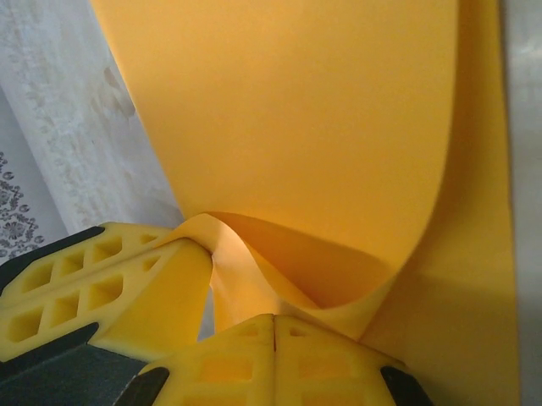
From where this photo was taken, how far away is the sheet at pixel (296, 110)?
Around 6.1 cm.
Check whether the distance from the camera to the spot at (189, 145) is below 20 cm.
yes
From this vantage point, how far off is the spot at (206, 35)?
7.1 cm or so.
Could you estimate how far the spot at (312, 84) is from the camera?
It's roughly 5.7 cm from the lens.
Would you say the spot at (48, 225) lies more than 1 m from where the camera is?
no
